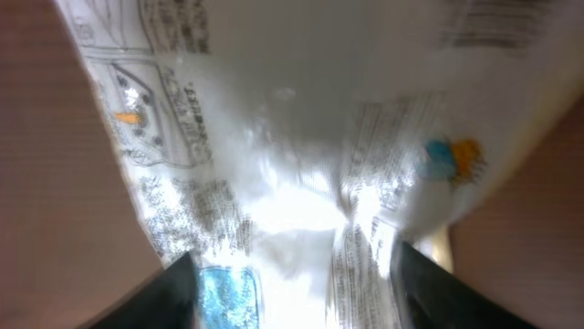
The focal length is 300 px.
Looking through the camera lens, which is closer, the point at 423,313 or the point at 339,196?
the point at 423,313

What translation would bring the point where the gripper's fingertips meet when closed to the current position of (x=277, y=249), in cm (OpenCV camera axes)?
(-0.5, 0.2, 3.0)

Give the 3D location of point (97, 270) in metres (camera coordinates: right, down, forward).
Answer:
(-0.106, 0.060, 0.162)

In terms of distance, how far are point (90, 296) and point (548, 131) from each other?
244 millimetres

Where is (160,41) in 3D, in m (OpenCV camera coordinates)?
(-0.038, -0.036, 0.087)

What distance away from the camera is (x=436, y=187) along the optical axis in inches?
4.52

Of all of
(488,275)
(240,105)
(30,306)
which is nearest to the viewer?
(240,105)

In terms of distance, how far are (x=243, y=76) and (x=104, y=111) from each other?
55 millimetres

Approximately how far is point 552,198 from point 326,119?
107 mm

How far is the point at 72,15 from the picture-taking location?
89 millimetres

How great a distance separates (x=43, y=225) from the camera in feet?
0.47

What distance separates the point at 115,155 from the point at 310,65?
0.282ft

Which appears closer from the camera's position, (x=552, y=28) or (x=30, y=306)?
(x=552, y=28)

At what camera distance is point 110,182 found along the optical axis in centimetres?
12.6

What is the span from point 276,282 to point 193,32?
0.10 m

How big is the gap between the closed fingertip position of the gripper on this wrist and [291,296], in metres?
0.05

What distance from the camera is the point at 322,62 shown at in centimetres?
8.9

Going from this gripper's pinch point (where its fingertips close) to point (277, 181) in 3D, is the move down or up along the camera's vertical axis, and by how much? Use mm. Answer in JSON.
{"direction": "up", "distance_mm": 28}

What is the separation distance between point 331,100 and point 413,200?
0.05 metres

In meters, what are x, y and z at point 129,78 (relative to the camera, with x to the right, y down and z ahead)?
(-0.051, -0.027, 0.094)

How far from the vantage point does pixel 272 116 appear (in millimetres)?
99

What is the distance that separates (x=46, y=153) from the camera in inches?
4.68

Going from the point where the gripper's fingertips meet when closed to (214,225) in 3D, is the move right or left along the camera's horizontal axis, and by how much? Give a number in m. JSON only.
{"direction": "left", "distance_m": 0.030}

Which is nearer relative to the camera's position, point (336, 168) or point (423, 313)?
point (423, 313)

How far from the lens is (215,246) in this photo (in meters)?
0.12

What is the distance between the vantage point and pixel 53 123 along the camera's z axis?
0.364ft

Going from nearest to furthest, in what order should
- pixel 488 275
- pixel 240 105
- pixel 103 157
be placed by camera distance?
pixel 240 105 → pixel 103 157 → pixel 488 275
